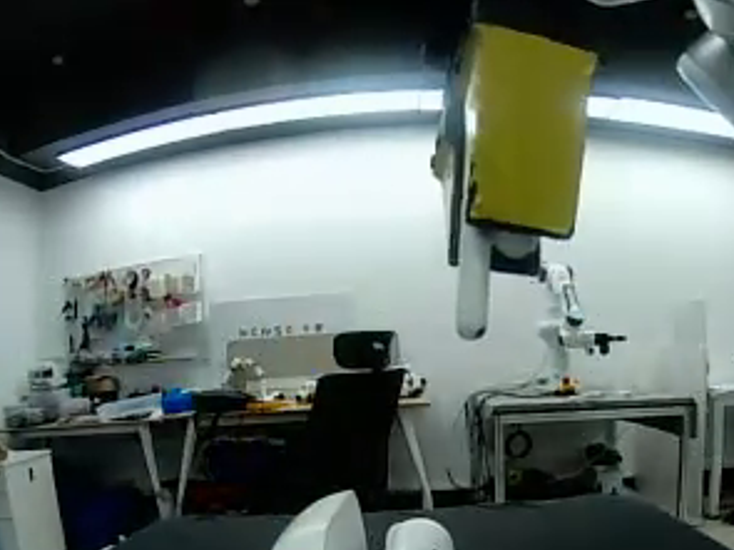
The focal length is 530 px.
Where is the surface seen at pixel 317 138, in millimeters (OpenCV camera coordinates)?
(-338, -924, 3426)

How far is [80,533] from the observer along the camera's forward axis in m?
2.36

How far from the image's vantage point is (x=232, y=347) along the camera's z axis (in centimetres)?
319.0

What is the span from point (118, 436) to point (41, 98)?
2.47 m

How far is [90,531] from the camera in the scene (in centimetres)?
235.7

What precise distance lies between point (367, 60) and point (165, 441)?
8.360 feet

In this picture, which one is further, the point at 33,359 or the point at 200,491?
the point at 33,359

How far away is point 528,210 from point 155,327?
3.49 m

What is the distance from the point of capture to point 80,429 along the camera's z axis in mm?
2506

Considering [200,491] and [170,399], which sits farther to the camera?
[170,399]

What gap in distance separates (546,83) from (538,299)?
3.09 m

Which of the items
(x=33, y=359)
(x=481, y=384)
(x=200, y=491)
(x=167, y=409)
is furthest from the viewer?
(x=33, y=359)

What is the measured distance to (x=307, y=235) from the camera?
3.28 m

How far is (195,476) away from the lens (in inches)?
104.64

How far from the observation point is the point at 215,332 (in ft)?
10.57

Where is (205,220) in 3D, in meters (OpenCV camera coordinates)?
(-1.064, -0.404, 3.389)

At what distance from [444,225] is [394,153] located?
1.929 feet

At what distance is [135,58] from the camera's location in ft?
10.10

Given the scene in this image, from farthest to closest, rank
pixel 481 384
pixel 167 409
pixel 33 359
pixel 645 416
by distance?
1. pixel 33 359
2. pixel 481 384
3. pixel 167 409
4. pixel 645 416

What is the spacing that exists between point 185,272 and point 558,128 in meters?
3.44

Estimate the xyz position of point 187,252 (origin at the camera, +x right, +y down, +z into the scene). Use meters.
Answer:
(-1.175, -0.196, 3.356)

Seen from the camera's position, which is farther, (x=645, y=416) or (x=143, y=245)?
(x=143, y=245)

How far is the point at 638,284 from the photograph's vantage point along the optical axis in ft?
9.72
